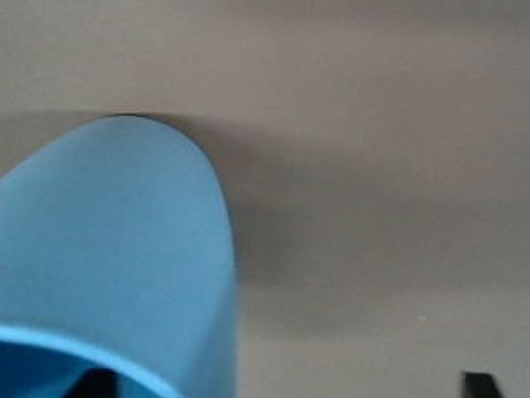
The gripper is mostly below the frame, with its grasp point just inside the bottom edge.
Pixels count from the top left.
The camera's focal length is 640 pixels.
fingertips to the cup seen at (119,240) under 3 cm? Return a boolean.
False
